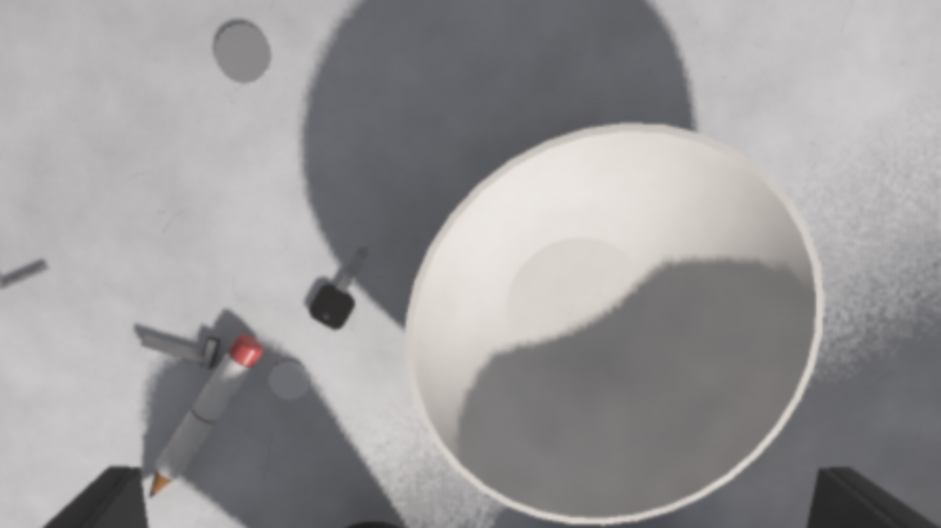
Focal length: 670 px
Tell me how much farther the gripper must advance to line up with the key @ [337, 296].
8.9in
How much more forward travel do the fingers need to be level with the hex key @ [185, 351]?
8.7in
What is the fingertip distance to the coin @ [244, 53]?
10.2in
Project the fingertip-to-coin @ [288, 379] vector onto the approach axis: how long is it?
9.0in
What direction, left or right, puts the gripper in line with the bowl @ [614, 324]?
right
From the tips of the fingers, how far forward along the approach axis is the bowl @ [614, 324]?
9.1in
